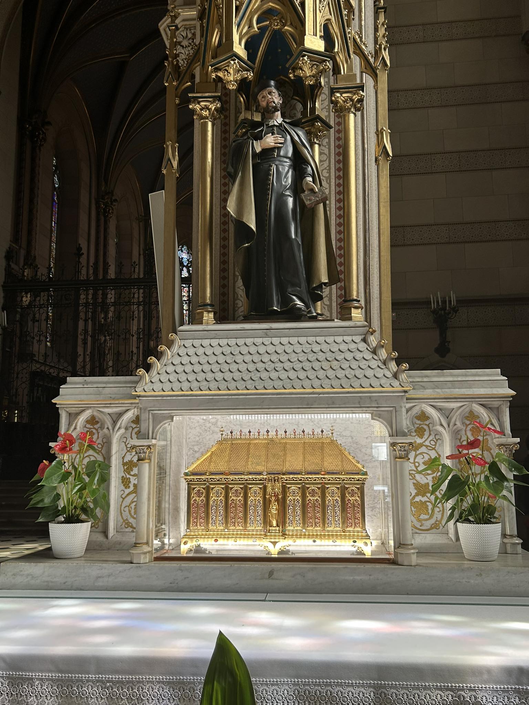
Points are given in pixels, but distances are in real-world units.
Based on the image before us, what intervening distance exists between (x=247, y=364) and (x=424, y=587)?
1.56 meters

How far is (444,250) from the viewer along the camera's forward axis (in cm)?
923

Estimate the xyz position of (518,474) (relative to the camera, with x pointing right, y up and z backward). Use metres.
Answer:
(1.41, -0.68, -3.45)

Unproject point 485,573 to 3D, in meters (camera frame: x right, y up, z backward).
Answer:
(1.13, -1.13, -3.19)

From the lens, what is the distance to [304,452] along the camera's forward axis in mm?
4000

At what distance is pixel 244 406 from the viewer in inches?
140

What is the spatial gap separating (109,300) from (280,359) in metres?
12.5

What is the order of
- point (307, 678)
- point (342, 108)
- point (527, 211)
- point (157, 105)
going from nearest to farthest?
point (307, 678) → point (342, 108) → point (527, 211) → point (157, 105)

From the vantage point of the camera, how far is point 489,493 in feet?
11.8

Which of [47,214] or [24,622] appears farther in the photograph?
[47,214]

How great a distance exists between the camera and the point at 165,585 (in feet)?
10.8

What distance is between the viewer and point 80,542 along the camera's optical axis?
12.0 ft

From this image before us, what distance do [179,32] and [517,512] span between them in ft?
20.7

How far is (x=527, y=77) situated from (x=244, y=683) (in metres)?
9.95

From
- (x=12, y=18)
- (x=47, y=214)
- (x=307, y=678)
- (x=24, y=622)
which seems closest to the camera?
(x=307, y=678)

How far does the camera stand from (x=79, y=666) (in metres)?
2.23

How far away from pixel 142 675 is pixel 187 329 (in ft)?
7.47

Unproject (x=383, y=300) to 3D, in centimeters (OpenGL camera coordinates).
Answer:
(96, 42, -501)

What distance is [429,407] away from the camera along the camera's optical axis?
3898mm

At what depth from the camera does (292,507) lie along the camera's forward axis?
386 cm

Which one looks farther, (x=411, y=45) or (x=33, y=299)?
(x=33, y=299)

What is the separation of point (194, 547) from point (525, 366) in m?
6.58

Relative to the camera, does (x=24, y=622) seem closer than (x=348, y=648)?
No
